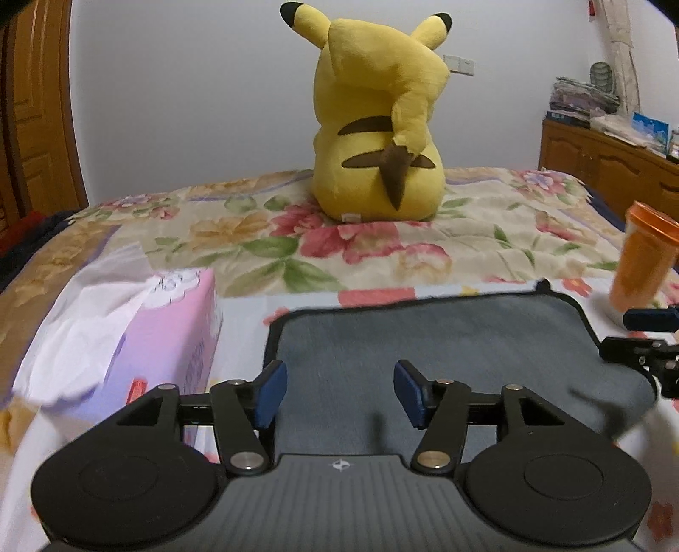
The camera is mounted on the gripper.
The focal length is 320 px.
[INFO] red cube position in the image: Not in view.
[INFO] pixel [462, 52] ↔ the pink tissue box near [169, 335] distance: 173.7 cm.
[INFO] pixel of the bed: [488, 246]
